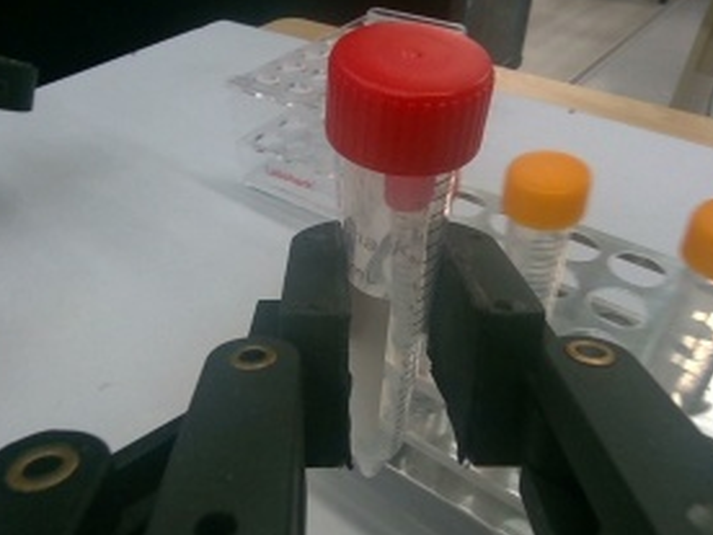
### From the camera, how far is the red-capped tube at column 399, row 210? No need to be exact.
7 centimeters

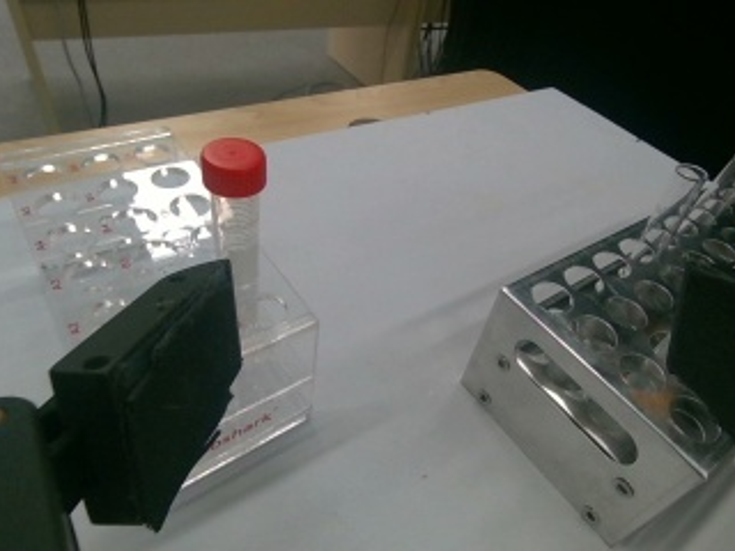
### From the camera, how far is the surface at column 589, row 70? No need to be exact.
107 centimeters

